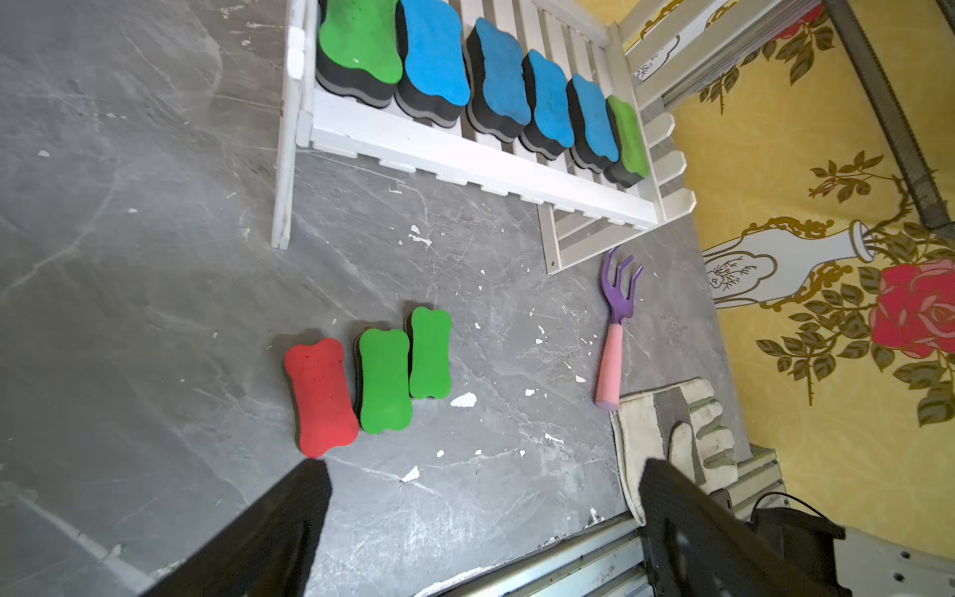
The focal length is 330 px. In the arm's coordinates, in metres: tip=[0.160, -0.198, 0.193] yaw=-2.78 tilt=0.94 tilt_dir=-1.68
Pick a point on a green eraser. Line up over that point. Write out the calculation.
Green eraser: pixel (429, 384)
Spot straight below the gripper: (348, 440)
Gap right in the image ≈ 0.059 m
Gap up in the image ≈ 0.038 m
Image right, in the arm's axes = (cos(yaw), sin(yaw)) = (cos(-2.78), sin(-2.78)) = (-0.935, -0.354)
Image up, in the arm's axes = (-sin(yaw), cos(yaw)) = (0.354, -0.935)
Move = gap right * image right + gap up * image up = 0.059 * (-0.935, -0.354) + 0.038 * (0.354, -0.935) = (-0.042, -0.056) m
New position = tip + move = (0.160, -0.198) + (-0.042, -0.056) = (0.118, -0.254) m
Length of the move = sqrt((-0.042)^2 + (-0.056)^2) = 0.070 m
Lined up before moving (within 0.02 m)? 0.070 >= 0.02, so no
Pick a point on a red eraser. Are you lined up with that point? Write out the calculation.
Red eraser: pixel (313, 363)
Spot straight below the gripper: (348, 440)
Gap right in the image ≈ -0.029 m
Gap up in the image ≈ 0.047 m
Image right, in the arm's axes = (cos(yaw), sin(yaw)) = (cos(-2.78), sin(-2.78)) = (-0.935, -0.354)
Image up, in the arm's axes = (-sin(yaw), cos(yaw)) = (0.354, -0.935)
Move = gap right * image right + gap up * image up = -0.029 * (-0.935, -0.354) + 0.047 * (0.354, -0.935) = (0.044, -0.034) m
New position = tip + move = (0.160, -0.198) + (0.044, -0.034) = (0.204, -0.232) m
Length of the move = sqrt(0.044^2 + (-0.034)^2) = 0.056 m
Lined up (within 0.02 m)? 0.056 >= 0.02, so no
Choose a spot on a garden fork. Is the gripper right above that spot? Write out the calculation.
Garden fork: pixel (621, 305)
Spot straight below the gripper: (348, 440)
Gap right in the image ≈ 0.341 m
Gap up in the image ≈ 0.147 m
Image right, in the arm's axes = (cos(yaw), sin(yaw)) = (cos(-2.78), sin(-2.78)) = (-0.935, -0.354)
Image up, in the arm's axes = (-sin(yaw), cos(yaw)) = (0.354, -0.935)
Move = gap right * image right + gap up * image up = 0.341 * (-0.935, -0.354) + 0.147 * (0.354, -0.935) = (-0.267, -0.258) m
New position = tip + move = (0.160, -0.198) + (-0.267, -0.258) = (-0.107, -0.456) m
Length of the move = sqrt((-0.267)^2 + (-0.258)^2) = 0.371 m
Lined up (within 0.02 m)? 0.371 >= 0.02, so no
